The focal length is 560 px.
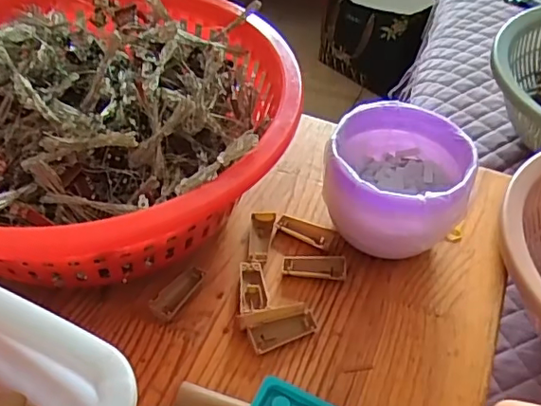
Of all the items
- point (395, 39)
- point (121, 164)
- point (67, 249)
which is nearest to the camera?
point (67, 249)

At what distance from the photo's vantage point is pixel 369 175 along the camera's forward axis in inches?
18.47

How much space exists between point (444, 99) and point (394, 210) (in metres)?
0.47

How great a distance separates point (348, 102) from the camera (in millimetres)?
1620

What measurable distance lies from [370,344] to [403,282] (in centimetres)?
6.6

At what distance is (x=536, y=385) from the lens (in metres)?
0.50

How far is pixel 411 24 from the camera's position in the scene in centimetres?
139.3

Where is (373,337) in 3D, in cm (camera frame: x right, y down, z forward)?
(7.5, 9.7, 40.8)

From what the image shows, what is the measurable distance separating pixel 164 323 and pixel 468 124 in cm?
51.7

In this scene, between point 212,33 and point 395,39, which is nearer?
point 212,33

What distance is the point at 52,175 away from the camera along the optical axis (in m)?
0.38

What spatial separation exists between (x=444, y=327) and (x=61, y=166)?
0.987ft

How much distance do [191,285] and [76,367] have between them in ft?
0.54

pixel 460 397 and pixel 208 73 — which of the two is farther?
pixel 208 73

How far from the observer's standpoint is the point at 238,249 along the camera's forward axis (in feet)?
1.52

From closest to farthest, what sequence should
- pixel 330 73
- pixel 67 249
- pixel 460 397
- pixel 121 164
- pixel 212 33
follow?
pixel 67 249 → pixel 460 397 → pixel 121 164 → pixel 212 33 → pixel 330 73

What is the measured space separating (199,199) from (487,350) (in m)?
0.24

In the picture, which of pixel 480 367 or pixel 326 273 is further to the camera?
pixel 326 273

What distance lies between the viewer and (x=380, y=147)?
1.584 ft

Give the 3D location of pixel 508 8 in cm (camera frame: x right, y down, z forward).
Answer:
(40.9, -33.5, 96.5)

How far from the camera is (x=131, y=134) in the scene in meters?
0.41

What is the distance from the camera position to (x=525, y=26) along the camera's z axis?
694 millimetres

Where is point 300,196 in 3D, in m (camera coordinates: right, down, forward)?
(0.027, -0.006, 0.509)
